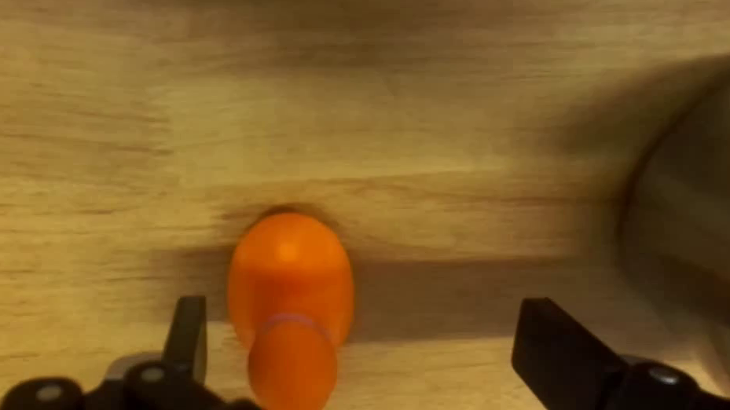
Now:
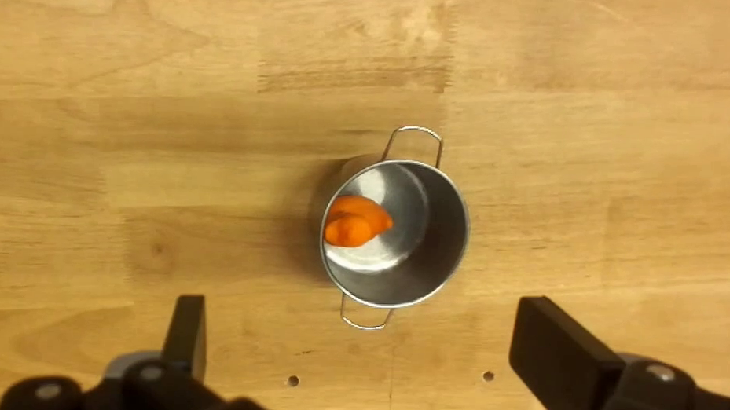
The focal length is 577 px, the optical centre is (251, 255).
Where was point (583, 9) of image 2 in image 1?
out of view
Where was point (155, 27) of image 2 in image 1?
out of view
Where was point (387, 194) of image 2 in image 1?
out of view
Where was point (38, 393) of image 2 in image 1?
on the gripper
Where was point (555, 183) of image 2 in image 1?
out of view
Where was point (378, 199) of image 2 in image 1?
out of view
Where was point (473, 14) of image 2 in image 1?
out of view
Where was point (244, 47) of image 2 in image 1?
out of view
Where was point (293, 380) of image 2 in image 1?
out of view
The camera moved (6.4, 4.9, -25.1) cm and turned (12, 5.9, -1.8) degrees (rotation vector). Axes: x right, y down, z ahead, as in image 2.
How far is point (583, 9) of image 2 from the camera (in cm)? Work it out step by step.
In image 1: out of view, so can't triangulate
Depth by eye ≈ 39.2 cm
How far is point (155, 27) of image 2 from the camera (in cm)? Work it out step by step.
In image 1: out of view, so can't triangulate
Depth by eye ≈ 38.5 cm
